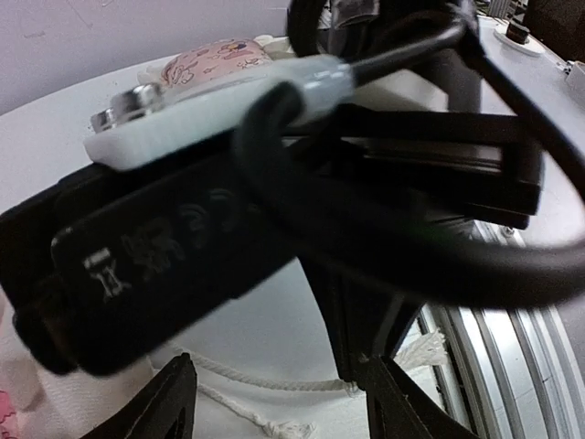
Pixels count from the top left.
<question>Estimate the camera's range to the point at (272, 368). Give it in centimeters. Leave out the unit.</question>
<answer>18.2</answer>
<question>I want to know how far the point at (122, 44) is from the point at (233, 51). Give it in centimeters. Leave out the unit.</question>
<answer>28.9</answer>
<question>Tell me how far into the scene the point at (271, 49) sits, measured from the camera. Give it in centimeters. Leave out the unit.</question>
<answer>35.5</answer>
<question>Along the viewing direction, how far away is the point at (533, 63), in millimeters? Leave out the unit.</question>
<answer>413</answer>
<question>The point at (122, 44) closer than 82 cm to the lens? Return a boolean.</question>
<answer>True</answer>
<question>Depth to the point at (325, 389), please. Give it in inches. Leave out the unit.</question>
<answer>6.8</answer>
